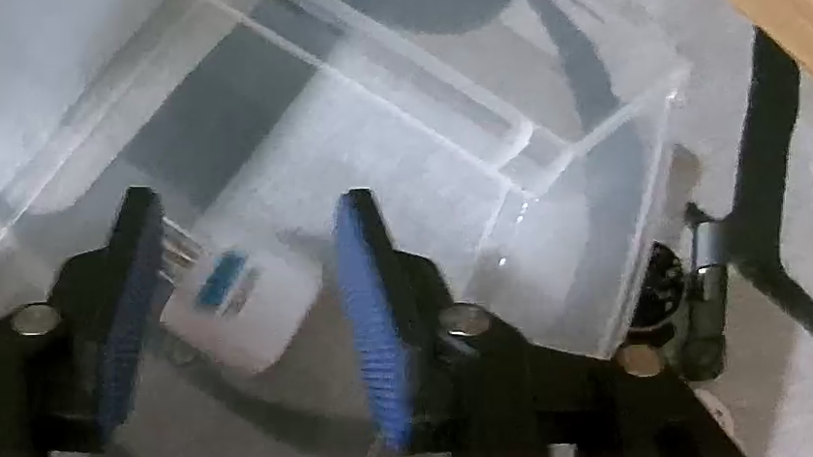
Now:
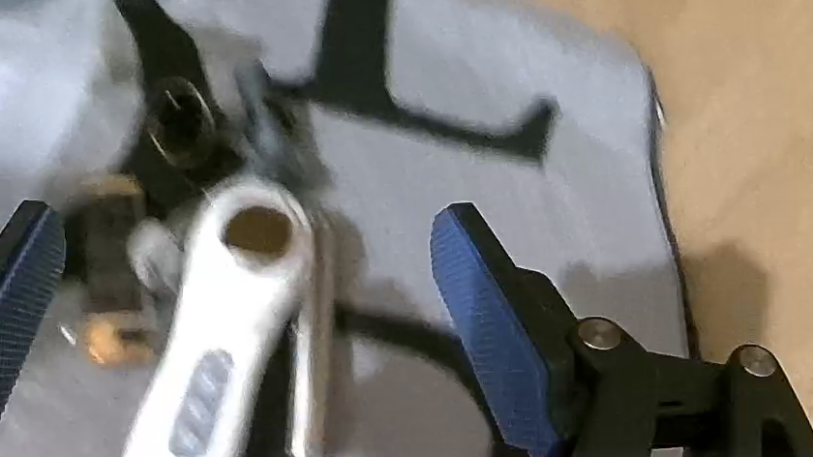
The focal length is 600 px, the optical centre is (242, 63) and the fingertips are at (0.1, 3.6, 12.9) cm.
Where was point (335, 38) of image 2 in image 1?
[749, 169]
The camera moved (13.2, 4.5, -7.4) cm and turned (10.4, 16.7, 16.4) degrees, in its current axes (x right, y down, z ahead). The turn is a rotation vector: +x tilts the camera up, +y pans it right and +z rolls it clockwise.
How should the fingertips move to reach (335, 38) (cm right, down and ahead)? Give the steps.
Same point in image 1: (749, 169)
Lens distortion: too large to triangulate
Depth ≈ 33.4 cm
Right of the camera = (x − centre x) × depth / focal length = (335 − 242) × 33.4 / 600 = 5.2 cm
Down from the camera = (y − centre y) × depth / focal length = (38 − 63) × 33.4 / 600 = -1.4 cm
From the fingertips = (right, down, depth) − fingertips = (5.2, -1.4, 33.4) − (0.1, 3.6, 12.9) = (5.1, -5.0, 20.5) cm
Would closing now pinch that exact spot? no
